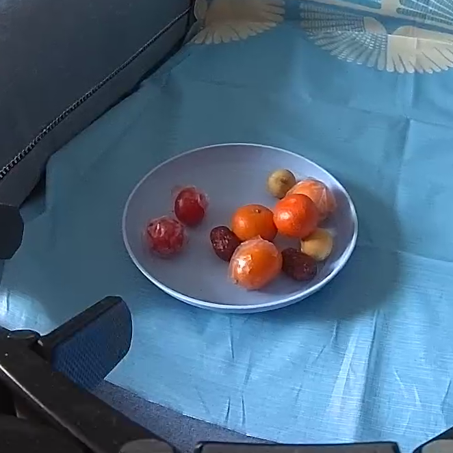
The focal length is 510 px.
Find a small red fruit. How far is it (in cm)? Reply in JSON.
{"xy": [164, 233], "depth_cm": 40.3}
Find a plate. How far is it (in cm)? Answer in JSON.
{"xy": [233, 172], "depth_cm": 49.1}
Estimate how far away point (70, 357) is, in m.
0.09
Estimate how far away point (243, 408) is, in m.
0.32
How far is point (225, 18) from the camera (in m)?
0.80
